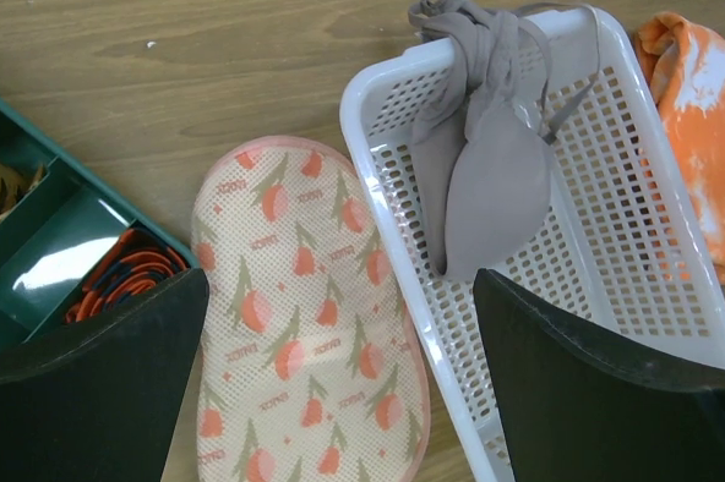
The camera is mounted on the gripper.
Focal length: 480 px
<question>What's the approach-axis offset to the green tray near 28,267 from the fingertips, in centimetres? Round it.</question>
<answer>About 12 centimetres.</answer>
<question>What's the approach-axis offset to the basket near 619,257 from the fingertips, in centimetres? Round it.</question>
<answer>About 18 centimetres.</answer>
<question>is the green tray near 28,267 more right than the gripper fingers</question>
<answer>No</answer>
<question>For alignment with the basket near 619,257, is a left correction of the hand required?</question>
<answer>No</answer>
